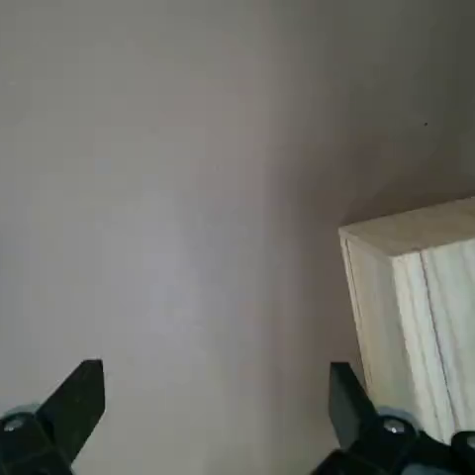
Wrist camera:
Tell me how far the end effector's fingertips are from the wooden box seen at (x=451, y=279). 29.0 centimetres
